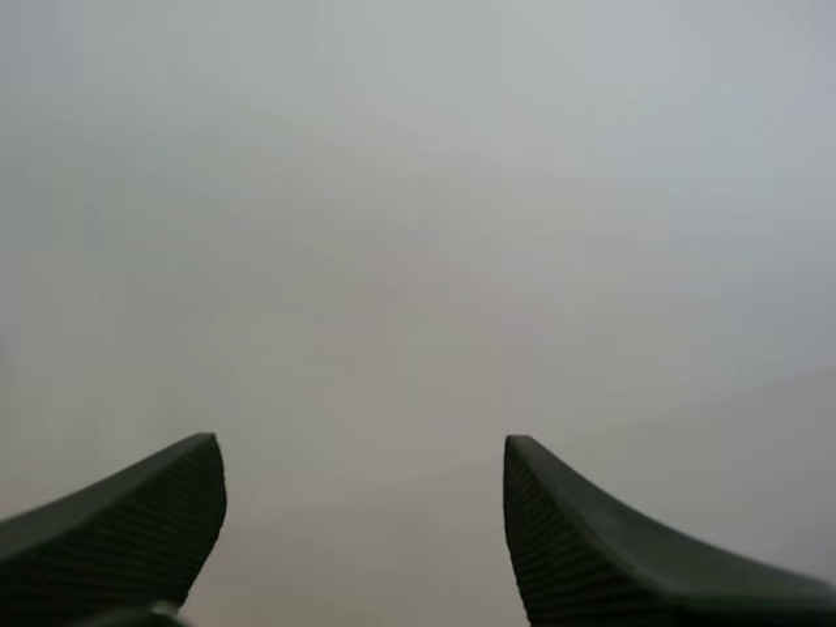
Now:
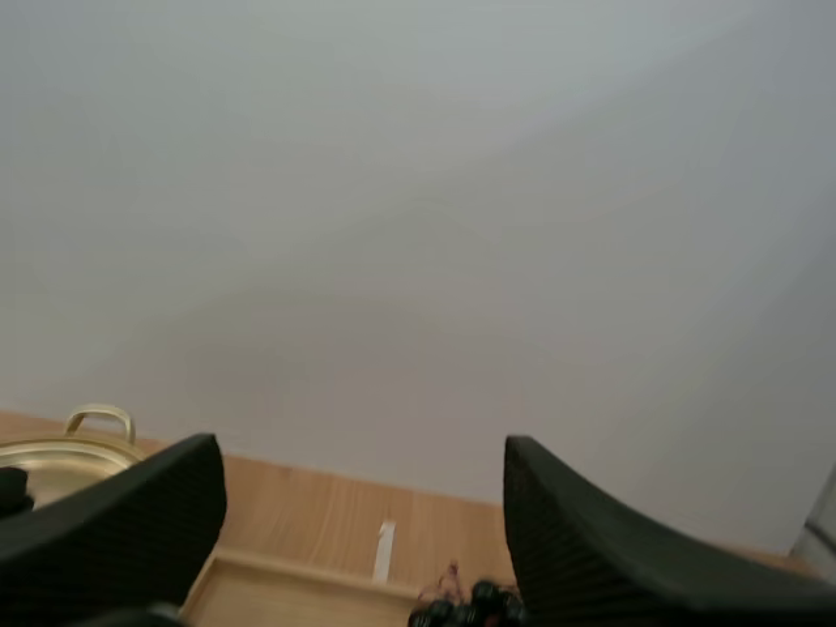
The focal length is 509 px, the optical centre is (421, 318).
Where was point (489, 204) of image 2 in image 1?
[446, 511]
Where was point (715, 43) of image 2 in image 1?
[684, 409]
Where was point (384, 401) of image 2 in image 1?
out of view
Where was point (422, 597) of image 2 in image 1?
out of view
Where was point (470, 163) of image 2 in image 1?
[430, 477]
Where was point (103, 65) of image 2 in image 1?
[89, 361]
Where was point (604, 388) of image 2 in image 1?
out of view
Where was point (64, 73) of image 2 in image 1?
[55, 363]
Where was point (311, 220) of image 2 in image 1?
[278, 500]
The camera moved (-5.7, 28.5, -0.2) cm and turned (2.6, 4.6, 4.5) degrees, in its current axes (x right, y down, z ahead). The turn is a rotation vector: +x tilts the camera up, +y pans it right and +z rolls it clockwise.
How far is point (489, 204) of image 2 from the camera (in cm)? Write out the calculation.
Same point in image 1: (446, 511)
Lens distortion: small
With the camera's turn undone = (446, 511) rotated by (-2.6, -4.6, -4.5) degrees = (421, 536)
Disparity in y = 536 − 204 = 332 px
Pixels from centre = 536 − 318 = 218 px
Depth = (focal length × move down − pixels from centre × move ahead) ÷ disparity = (509 × 28.5 − 218 × (-0.2)) ÷ 332 = (14506.5 − (-43.6)) ÷ 332 = 14550.1 ÷ 332 = 43.8 cm
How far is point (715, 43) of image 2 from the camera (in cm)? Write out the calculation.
Same point in image 1: (684, 409)
Lens distortion: small
With the camera's turn undone = (684, 409) rotated by (-2.6, -4.6, -4.5) degrees = (643, 410)
Disparity in y = 410 − 43 = 367 px
Pixels from centre = 410 − 318 = 92 px
Depth = (focal length × move down − pixels from centre × move ahead) ÷ disparity = (509 × 28.5 − 92 × (-0.2)) ÷ 367 = (14506.5 − (-18.4)) ÷ 367 = 14524.9 ÷ 367 = 39.6 cm
